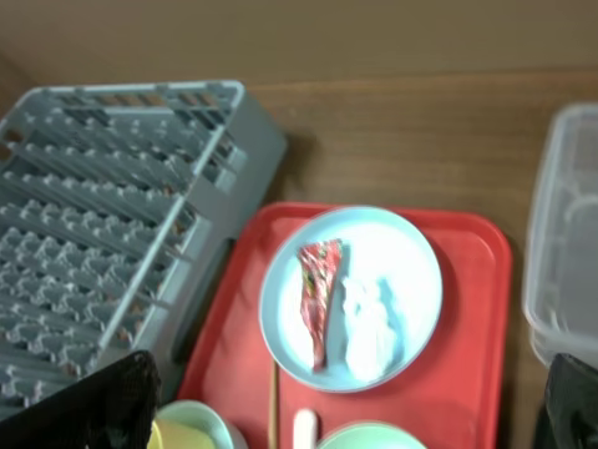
end effector approach offset of the plate @ (388, 255) = 11.2 inches
the plate @ (388, 255) left/right from fingers = right by 1.3 inches
